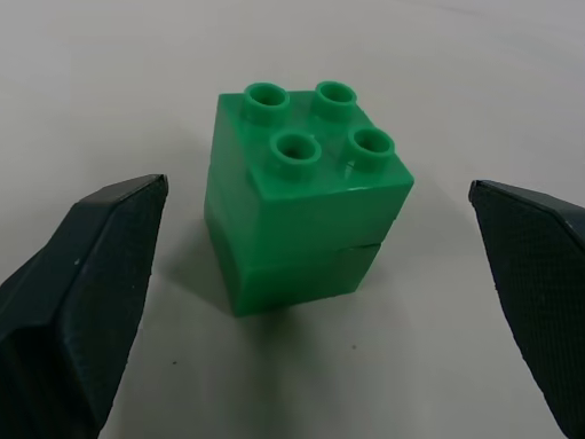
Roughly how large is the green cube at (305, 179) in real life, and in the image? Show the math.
True size ~ 5.0 cm
Endpoints: (285, 90), (331, 296)
Size in pixels = sqrt((331 - 285)**2 + (296 - 90)**2) = 211 px
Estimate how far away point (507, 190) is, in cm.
9.2
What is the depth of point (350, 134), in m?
0.091
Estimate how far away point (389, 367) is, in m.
0.098
